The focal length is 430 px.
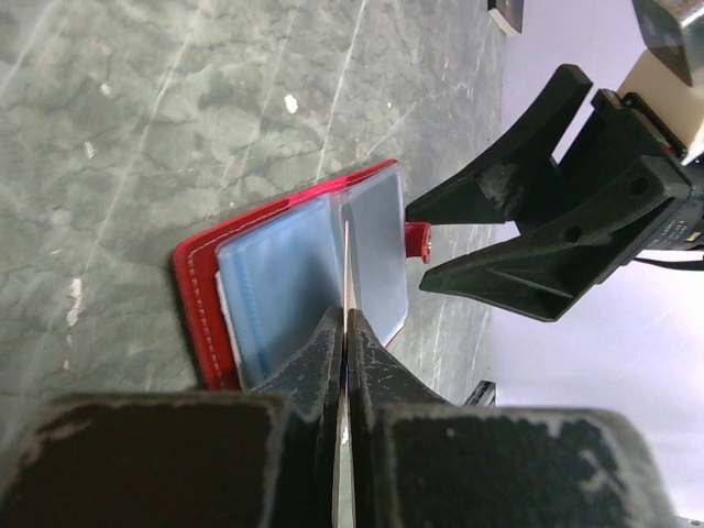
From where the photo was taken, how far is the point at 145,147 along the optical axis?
11.1cm

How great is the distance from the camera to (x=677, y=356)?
0.537 m

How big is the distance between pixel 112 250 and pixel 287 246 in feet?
0.187

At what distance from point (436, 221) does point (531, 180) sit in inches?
2.46

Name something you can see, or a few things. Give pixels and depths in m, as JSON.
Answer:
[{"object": "open card holder", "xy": [275, 281], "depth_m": 0.143}]

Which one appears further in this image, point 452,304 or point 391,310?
point 452,304

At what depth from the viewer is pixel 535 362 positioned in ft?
2.028

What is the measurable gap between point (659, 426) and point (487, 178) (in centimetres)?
50.4

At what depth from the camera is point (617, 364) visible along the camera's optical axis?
0.569 meters

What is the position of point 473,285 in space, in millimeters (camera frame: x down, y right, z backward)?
(10, 67, -236)

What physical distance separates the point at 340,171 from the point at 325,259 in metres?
0.050

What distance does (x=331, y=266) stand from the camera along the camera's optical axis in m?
0.179

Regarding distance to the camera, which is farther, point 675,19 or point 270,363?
point 675,19

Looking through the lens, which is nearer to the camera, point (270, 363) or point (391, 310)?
point (270, 363)

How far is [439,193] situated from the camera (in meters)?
0.260

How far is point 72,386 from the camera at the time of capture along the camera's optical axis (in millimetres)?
97

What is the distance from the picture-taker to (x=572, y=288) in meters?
0.228

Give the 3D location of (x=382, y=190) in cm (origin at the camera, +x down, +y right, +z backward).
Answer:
(-3.9, 1.6, -22.1)
